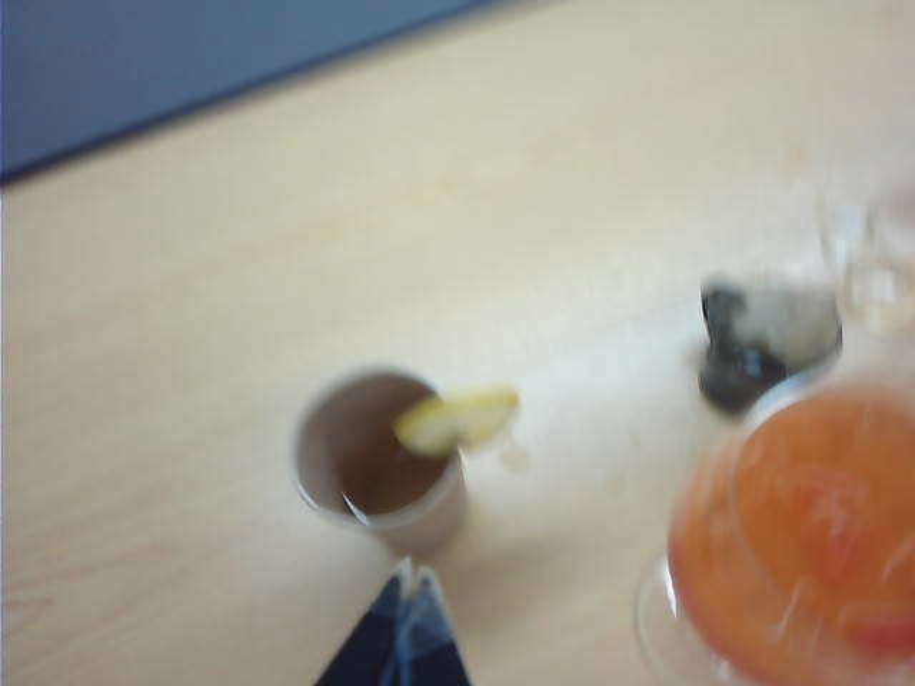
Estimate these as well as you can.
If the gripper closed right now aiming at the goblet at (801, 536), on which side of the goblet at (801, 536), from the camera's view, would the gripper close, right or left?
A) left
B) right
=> A) left
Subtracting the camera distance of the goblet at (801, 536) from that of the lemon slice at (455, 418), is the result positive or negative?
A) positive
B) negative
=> A) positive
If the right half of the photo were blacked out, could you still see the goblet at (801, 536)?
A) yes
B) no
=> B) no
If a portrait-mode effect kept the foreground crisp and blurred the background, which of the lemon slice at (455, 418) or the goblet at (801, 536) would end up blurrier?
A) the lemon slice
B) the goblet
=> A) the lemon slice
